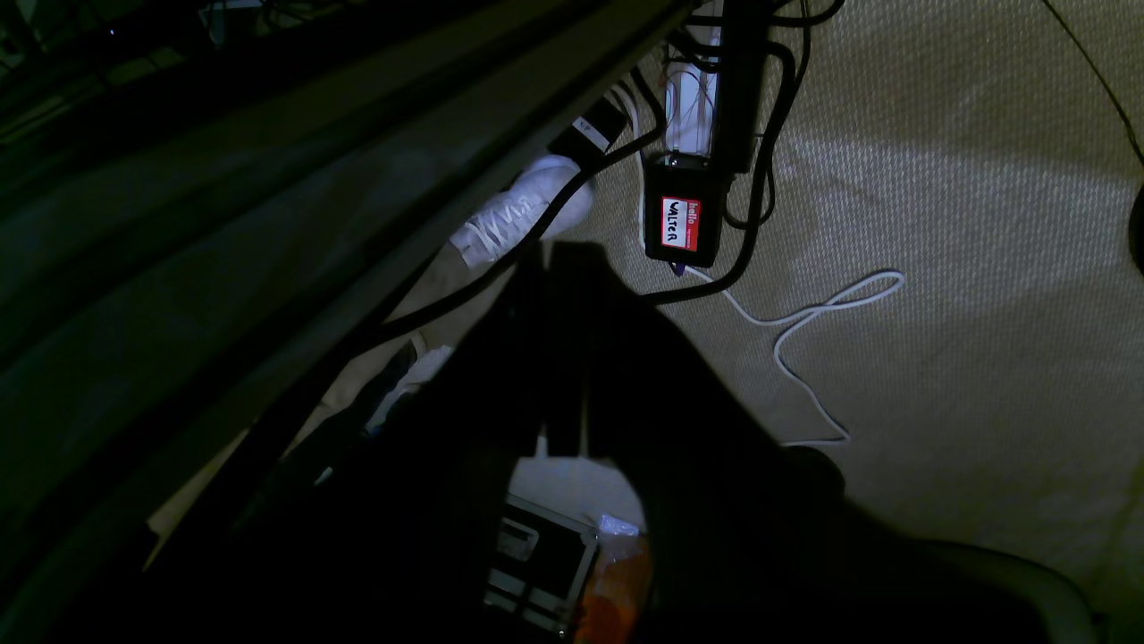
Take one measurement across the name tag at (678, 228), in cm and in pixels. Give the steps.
True span ≈ 6.5 cm
Opposite edges: (676, 247), (682, 199)
Apparent span = √((682 − 676)² + (247 − 199)²) = 48 px
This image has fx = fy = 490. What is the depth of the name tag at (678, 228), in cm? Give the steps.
Depth = focal length × true span ÷ apparent span = 490 × 6.5 ÷ 48 = 66.4 cm
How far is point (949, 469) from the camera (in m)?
0.873
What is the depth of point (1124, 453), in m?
0.720
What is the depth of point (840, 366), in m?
0.815
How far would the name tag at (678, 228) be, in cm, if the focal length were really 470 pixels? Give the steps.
Depth = focal length × true span ÷ apparent span = 470 × 6.5 ÷ 48 = 63.6 cm
